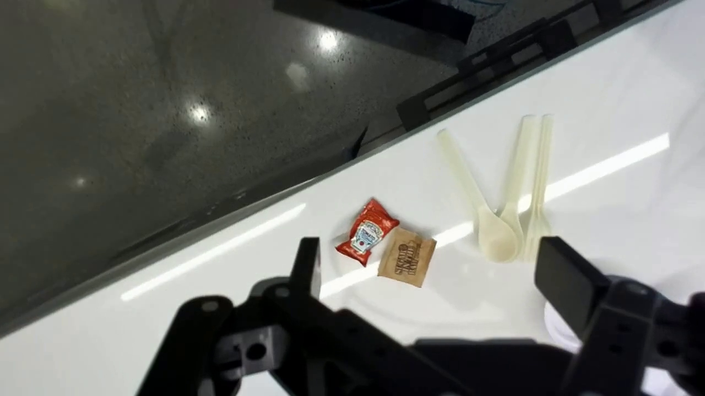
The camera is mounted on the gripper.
Prompt: Checking: how far is the fork near column 538, row 219 from my camera right now? (Unit: millimetres) Format: JSON
Response: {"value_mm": 400}

Prompt: need width of the brown packet near column 408, row 258
(Unit: millimetres) Format: JSON
Response: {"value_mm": 47}

Prompt: If I drew a straight line from the brown packet near column 408, row 258 to the ketchup packet near column 368, row 234, how long would it be? (Unit: millimetres) Format: JSON
Response: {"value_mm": 49}

Prompt: Give the depth of the cream spoon near column 499, row 239 relative to the camera. (Unit: millimetres) Format: JSON
Response: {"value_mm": 406}

